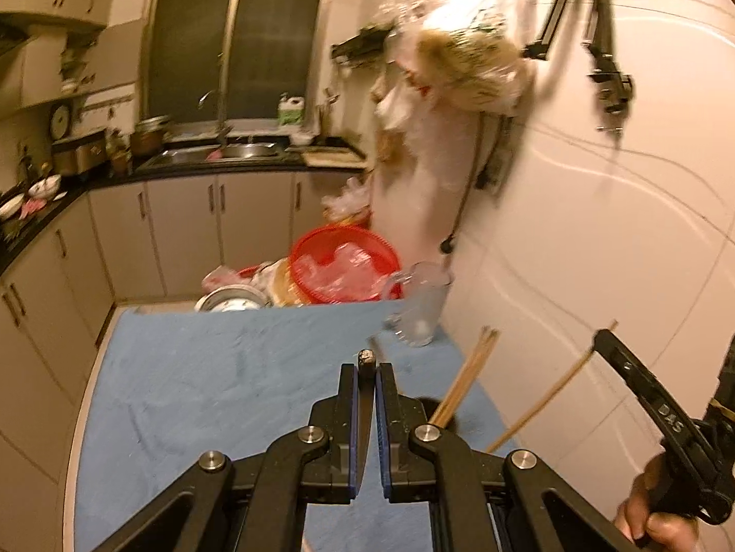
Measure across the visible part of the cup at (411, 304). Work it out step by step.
Physical span ≈ 16.1 cm
Edge pixels: (400, 338), (425, 262)
Span in pixels = √((425 − 400)² + (338 − 262)²) = 80 px
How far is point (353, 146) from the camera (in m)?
1.566
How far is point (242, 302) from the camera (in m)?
0.945
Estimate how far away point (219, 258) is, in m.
1.518
